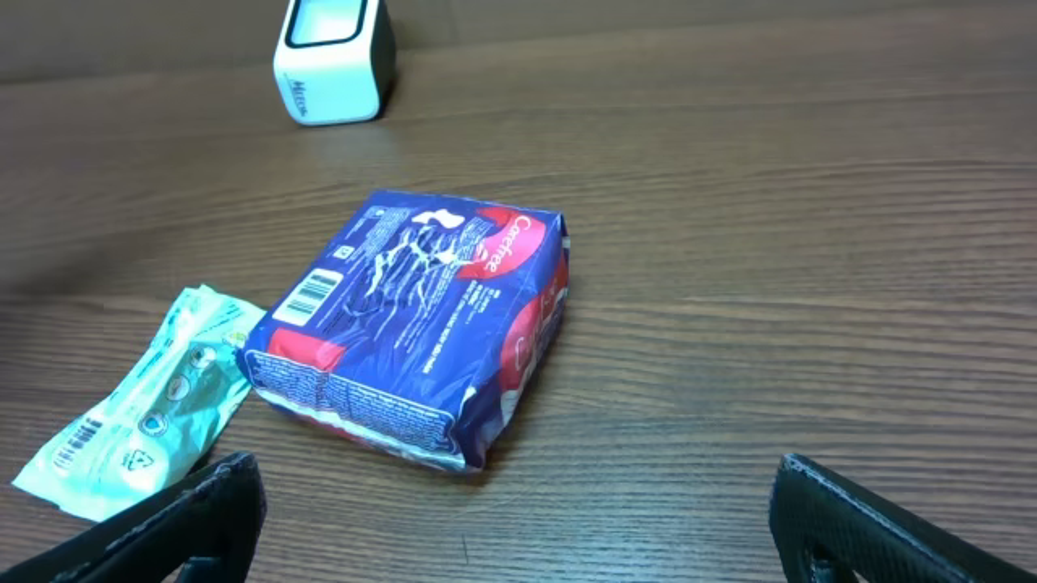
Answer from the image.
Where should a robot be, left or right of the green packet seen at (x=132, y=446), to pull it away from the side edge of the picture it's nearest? right
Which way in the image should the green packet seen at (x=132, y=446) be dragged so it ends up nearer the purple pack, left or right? right
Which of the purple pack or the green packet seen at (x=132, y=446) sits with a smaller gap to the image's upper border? the purple pack
